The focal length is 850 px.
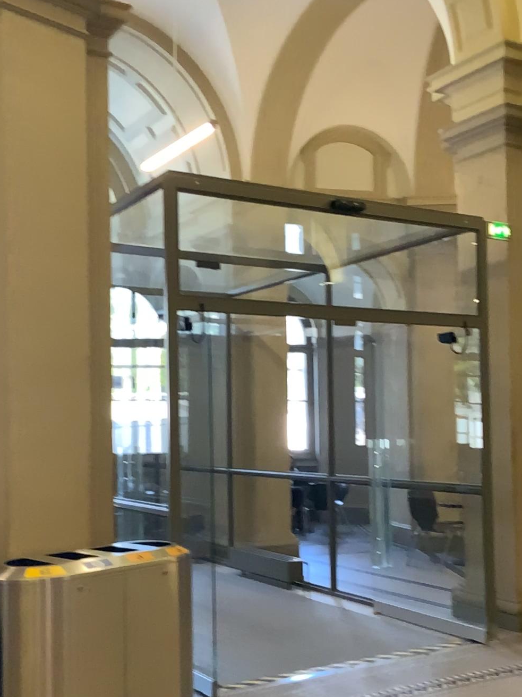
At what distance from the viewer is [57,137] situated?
488 cm

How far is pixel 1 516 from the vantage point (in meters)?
4.41

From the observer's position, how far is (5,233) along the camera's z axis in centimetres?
457

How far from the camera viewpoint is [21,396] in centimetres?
458

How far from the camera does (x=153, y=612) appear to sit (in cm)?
433

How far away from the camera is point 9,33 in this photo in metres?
4.78

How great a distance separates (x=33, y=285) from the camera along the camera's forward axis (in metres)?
4.68

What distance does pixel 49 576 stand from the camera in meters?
3.91

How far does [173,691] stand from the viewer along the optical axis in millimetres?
4456
